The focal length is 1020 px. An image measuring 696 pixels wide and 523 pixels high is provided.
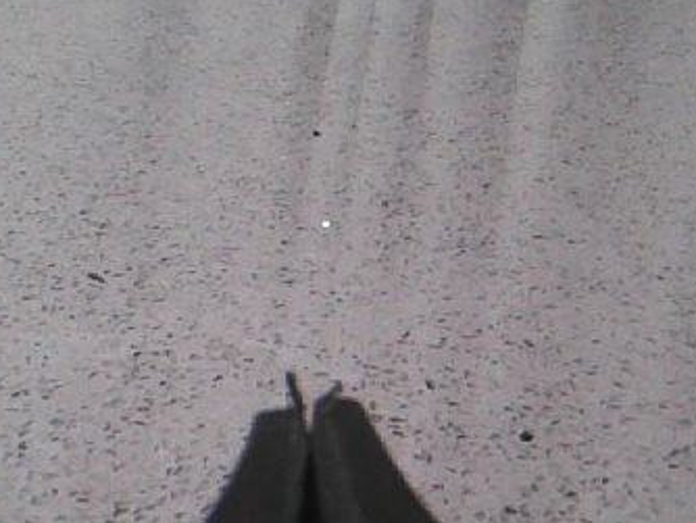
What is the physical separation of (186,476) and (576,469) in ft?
0.277

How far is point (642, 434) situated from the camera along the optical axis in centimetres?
24.0

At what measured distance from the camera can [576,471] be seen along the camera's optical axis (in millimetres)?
228

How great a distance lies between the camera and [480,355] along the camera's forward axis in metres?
0.263

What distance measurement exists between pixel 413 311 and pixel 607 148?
0.137 meters

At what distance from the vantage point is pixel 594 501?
0.220 metres

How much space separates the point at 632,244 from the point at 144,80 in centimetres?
21.0

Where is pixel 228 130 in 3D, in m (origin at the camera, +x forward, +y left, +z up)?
(0.376, 0.045, 0.049)

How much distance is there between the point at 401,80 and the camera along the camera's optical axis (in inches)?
16.92

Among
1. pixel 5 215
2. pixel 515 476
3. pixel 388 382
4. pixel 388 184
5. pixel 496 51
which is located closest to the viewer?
pixel 515 476

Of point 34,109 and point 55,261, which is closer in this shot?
point 55,261

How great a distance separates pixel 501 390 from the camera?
251mm

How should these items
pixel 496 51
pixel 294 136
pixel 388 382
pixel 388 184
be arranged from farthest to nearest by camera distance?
pixel 496 51, pixel 294 136, pixel 388 184, pixel 388 382

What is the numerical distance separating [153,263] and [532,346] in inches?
4.28

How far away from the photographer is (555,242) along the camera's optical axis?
1.032 feet

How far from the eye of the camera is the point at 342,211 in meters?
0.325

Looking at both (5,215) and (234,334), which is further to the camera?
(5,215)

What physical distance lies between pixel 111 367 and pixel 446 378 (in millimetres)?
82

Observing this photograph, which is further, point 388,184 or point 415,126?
point 415,126

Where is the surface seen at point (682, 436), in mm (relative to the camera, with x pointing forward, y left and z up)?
(240, -76, -40)

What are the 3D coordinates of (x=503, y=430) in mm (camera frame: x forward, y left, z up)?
(239, -36, -39)

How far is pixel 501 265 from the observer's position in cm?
30.1
